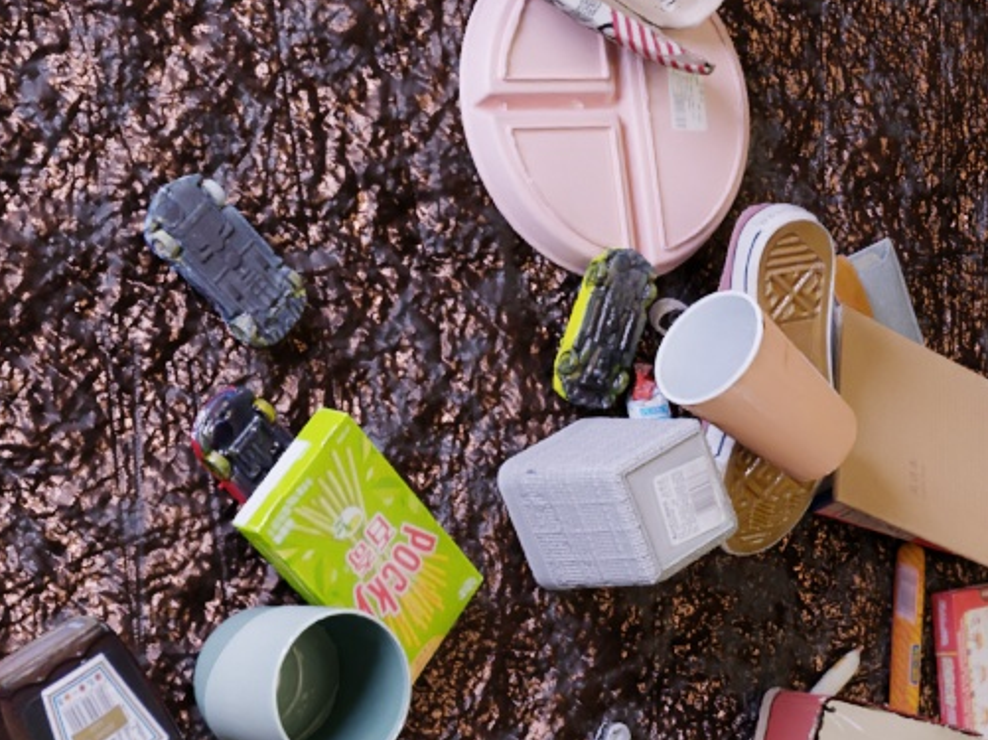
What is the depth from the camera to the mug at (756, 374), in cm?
111.5
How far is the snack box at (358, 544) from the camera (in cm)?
102.6
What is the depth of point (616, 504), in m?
1.064
